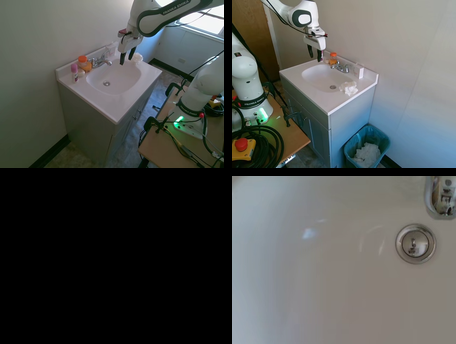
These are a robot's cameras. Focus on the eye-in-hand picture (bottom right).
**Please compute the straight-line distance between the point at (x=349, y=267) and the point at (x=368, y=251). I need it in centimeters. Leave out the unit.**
3.2

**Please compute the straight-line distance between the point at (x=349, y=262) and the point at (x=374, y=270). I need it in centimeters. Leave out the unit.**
3.5

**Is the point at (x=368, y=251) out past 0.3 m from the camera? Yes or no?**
Yes.

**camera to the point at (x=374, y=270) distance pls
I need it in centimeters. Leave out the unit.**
41.5

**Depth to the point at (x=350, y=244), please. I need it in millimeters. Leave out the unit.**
420

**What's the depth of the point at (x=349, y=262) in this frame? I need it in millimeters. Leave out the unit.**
418

